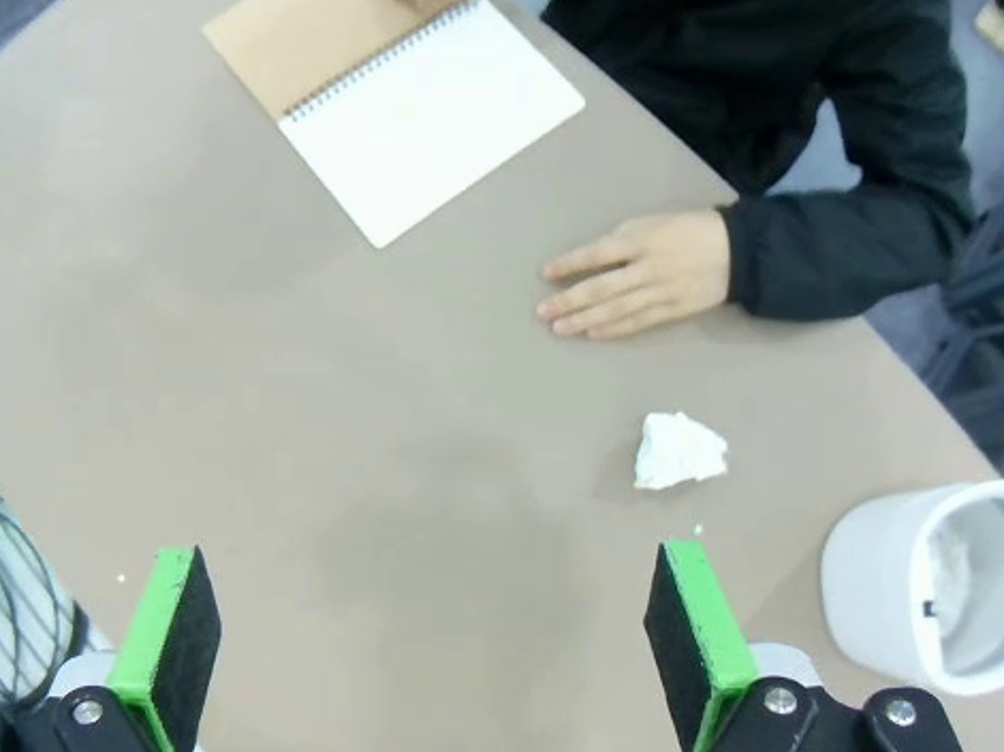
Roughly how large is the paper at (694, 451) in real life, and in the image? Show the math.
Real size ≈ 6.4 cm
Edges: (639, 451), (725, 451)
Size in pixels = 725 − 639 = 86 px
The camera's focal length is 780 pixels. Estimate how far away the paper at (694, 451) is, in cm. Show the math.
Distance = focal length × real size / size in pixels = 780 × 6.4 / 86 = 58.0 cm
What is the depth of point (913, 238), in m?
0.539
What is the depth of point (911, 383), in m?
0.572
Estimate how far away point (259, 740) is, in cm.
50.3
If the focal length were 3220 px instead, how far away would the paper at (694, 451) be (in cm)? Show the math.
Distance = focal length × real size / size in pixels = 3220 × 6.4 / 86 = 239.6 cm
